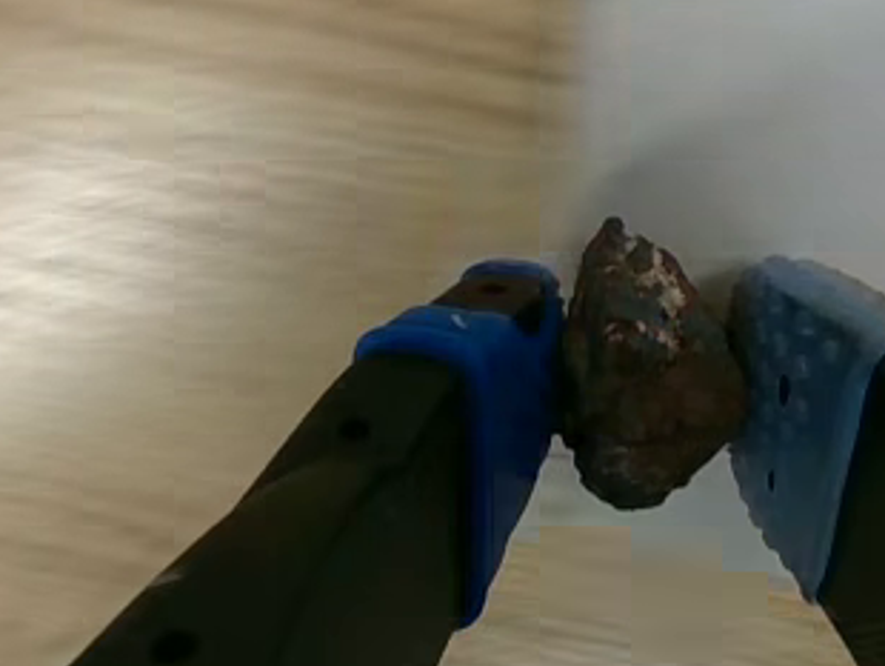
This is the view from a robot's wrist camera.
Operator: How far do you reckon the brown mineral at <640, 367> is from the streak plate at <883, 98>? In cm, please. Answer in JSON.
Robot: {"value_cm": 4.0}
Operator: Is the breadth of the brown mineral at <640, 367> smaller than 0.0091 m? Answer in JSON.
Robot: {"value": false}
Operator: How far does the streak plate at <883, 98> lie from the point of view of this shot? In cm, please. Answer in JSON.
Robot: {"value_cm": 10.5}
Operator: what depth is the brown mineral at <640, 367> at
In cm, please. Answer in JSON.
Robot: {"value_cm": 12.6}
